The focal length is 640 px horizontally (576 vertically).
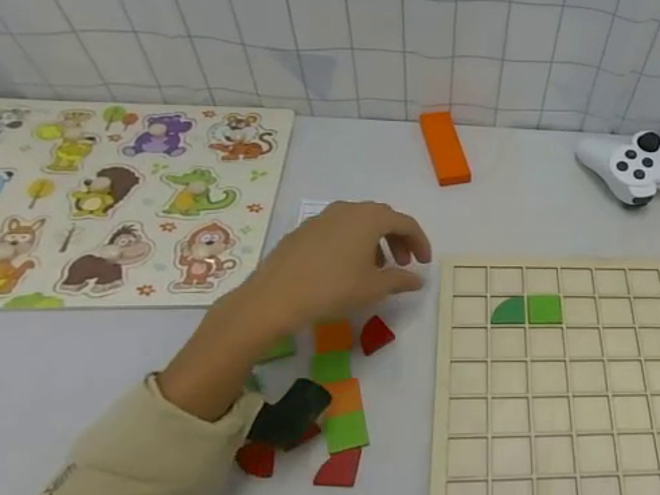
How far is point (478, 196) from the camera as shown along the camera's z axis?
1.862 feet

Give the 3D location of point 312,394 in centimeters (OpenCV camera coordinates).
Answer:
(-0.7, 9.9, 43.9)

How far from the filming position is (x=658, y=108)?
0.556 m

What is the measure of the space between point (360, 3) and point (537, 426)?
38.5cm

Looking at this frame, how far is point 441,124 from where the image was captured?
61.1 cm

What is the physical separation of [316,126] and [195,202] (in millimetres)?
128

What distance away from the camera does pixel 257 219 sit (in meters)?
0.572

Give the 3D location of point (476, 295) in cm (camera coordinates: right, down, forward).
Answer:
(11.2, 4.4, 51.0)

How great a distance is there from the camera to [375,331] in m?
0.505

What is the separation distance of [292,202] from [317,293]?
0.670 ft

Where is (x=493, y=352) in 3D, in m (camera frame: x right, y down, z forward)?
(0.118, 0.089, 0.482)

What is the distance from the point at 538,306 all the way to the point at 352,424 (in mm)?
162

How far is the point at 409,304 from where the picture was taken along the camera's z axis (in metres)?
0.516

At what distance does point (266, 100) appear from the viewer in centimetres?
63.3

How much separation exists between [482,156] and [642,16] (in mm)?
204

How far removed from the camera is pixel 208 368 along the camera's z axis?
0.368m

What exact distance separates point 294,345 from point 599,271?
243 millimetres

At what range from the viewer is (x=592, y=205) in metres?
0.548
